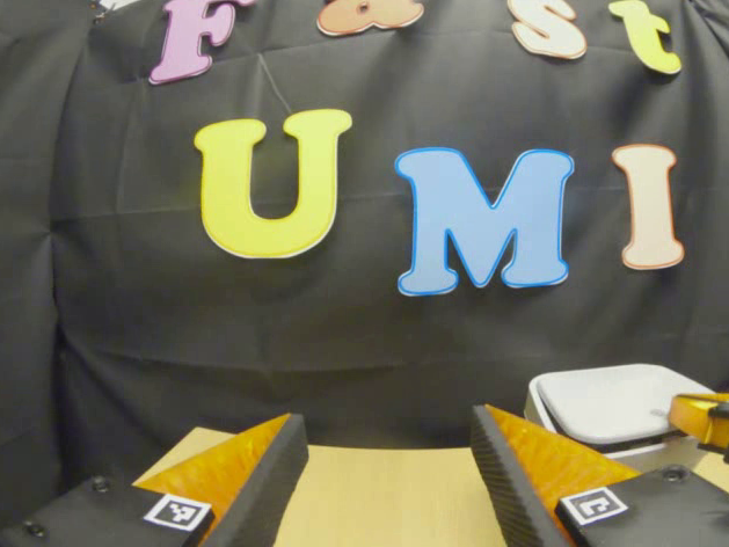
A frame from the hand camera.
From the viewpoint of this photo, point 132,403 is 0.813 metres away.
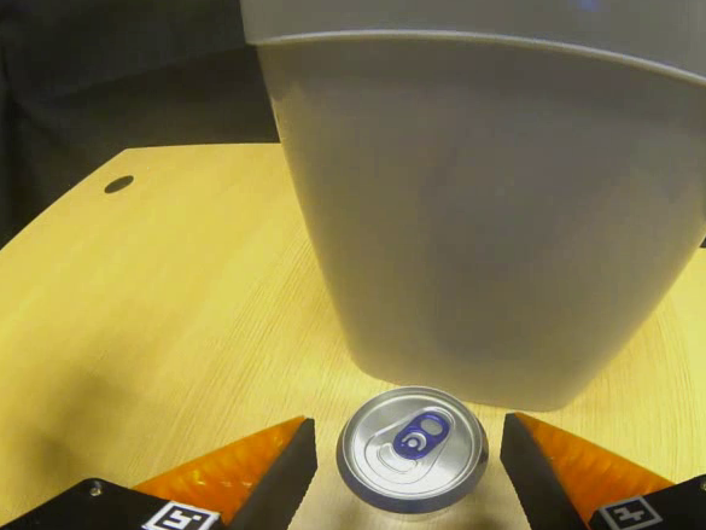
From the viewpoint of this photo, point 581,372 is 0.178 metres away.
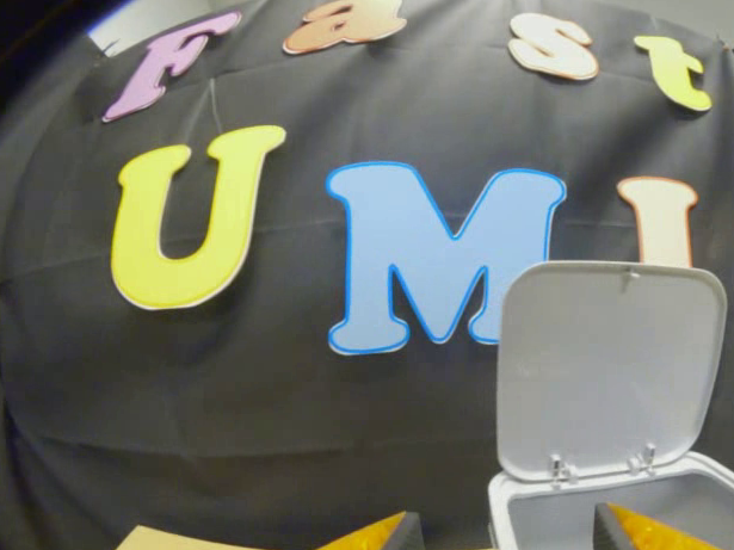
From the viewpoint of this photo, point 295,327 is 0.596 metres away.
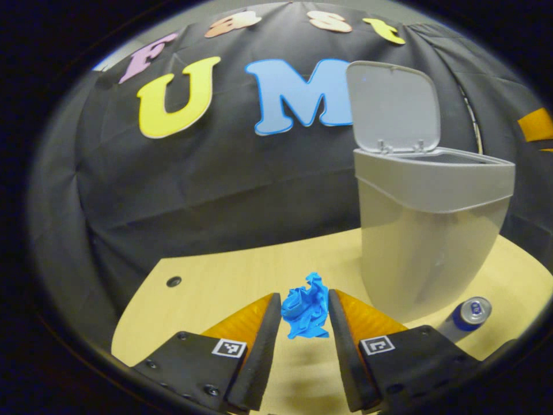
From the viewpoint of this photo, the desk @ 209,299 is 0.377 metres away.
